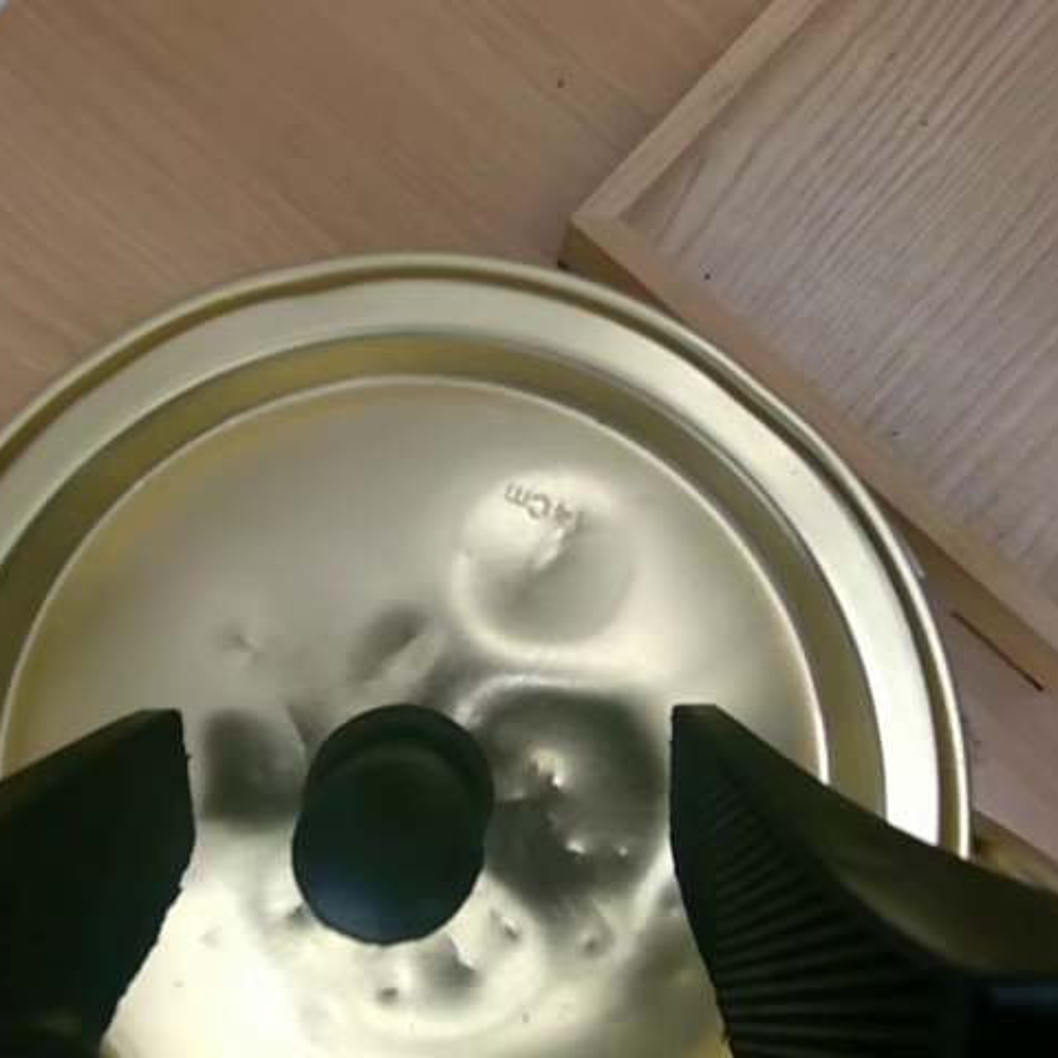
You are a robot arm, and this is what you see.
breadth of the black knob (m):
0.02
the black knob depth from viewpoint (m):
0.10
